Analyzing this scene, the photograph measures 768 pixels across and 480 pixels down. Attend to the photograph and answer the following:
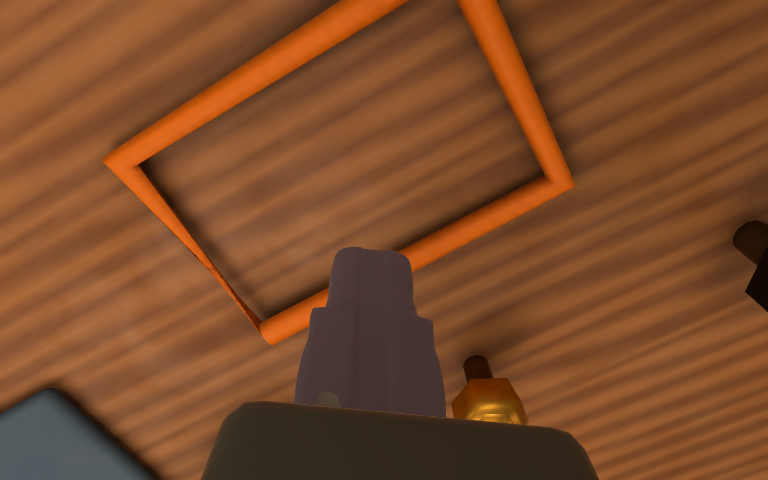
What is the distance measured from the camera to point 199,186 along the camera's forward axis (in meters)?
0.292

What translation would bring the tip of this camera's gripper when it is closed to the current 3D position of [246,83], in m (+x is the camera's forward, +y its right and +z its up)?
(0.086, -0.057, 0.079)

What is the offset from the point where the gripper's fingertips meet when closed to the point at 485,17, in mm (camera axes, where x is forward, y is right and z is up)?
(78, 47, 105)

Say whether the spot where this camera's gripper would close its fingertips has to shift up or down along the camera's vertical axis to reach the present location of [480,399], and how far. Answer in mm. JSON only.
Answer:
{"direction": "down", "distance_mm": 73}

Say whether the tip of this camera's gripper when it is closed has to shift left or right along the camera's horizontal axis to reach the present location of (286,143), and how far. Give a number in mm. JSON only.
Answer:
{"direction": "left", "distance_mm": 44}

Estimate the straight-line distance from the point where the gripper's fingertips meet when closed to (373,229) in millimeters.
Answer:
140

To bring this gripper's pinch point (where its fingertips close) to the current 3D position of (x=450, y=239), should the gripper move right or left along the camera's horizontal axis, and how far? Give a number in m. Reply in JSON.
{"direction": "right", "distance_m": 0.038}

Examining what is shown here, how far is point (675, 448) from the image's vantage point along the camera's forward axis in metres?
0.394

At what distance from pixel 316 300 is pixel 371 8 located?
15.1 centimetres

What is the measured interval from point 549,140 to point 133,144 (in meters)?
0.195

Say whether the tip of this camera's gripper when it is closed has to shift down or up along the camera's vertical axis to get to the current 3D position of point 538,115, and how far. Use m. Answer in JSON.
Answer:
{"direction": "up", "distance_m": 0.068}

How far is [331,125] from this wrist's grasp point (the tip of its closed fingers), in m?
0.132

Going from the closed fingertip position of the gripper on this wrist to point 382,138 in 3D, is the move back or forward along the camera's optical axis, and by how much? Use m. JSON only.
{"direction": "forward", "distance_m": 0.117}

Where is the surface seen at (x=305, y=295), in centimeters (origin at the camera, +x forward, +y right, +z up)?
(32.5, -4.4, -3.1)

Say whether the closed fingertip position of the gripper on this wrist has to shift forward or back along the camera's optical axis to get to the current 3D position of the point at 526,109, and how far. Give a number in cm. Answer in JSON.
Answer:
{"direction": "forward", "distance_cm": 9.7}

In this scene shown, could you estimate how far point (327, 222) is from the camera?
0.305 metres

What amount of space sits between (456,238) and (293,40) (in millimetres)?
124

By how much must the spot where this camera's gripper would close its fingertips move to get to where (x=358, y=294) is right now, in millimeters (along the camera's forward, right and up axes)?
(-32, -2, -3)

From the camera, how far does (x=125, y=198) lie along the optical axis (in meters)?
0.293

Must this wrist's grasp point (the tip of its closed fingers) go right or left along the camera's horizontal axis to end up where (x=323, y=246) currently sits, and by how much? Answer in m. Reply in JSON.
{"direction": "left", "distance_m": 0.029}
